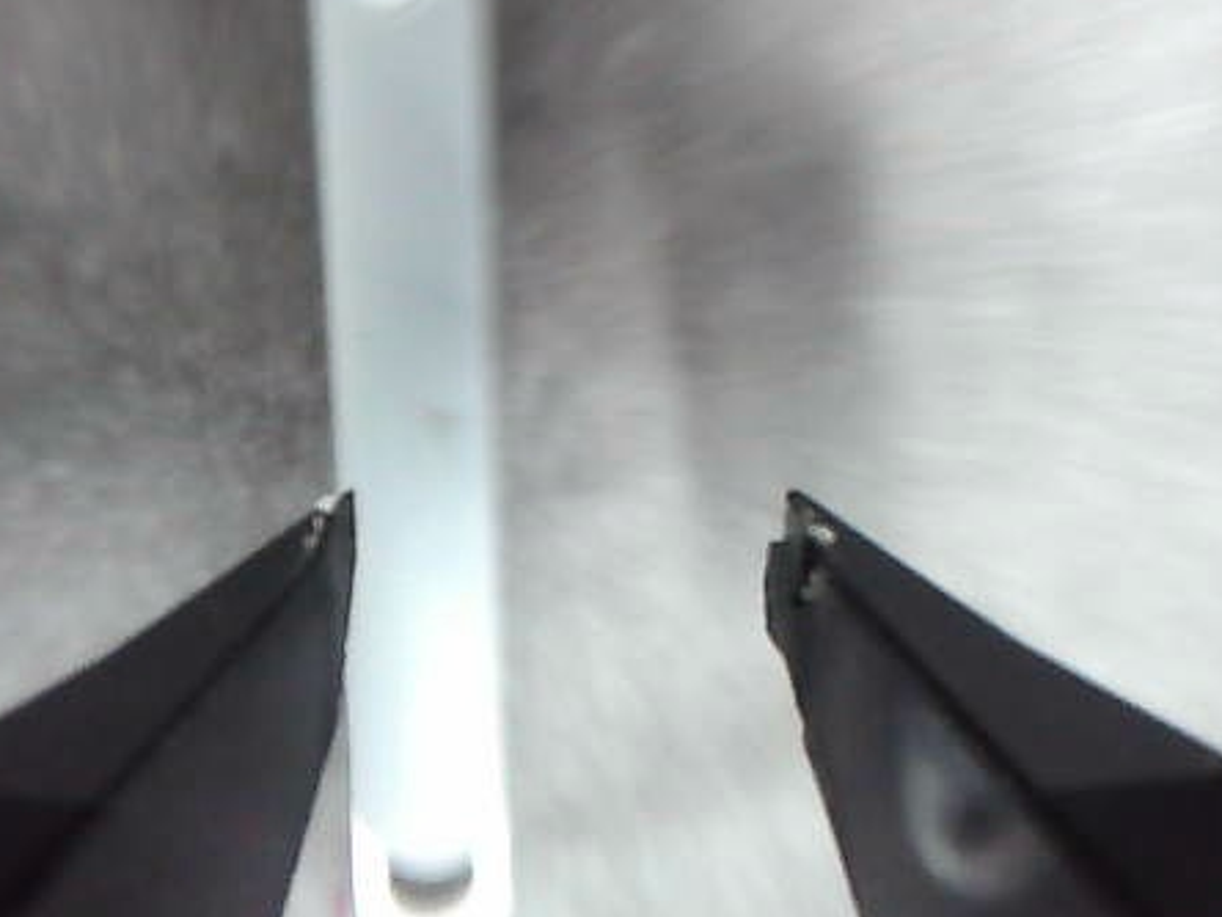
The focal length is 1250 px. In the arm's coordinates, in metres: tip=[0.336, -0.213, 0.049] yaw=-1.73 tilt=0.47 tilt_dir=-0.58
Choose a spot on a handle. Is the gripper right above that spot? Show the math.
Handle: at (405, 312)
Spot straight below the gripper: (514, 535)
Gap right in the picture ≈ -0.016 m
Gap up in the picture ≈ 0.029 m
Picture right, in the arm's axes = (cos(yaw), sin(yaw)) = (cos(-1.73), sin(-1.73)) = (-0.159, -0.987)
Picture up, in the arm's axes = (-sin(yaw), cos(yaw)) = (0.987, -0.159)
Move = gap right · picture right + gap up · picture up = -0.016 · (-0.159, -0.987) + 0.029 · (0.987, -0.159) = (0.031, 0.011) m
New position = tip + move = (0.336, -0.213) + (0.031, 0.011) = (0.367, -0.202) m
Length of the move = √(0.031² + 0.011²) = 0.033 m
Lined up (within 0.02 m)? 0.033 ≥ 0.02, so no
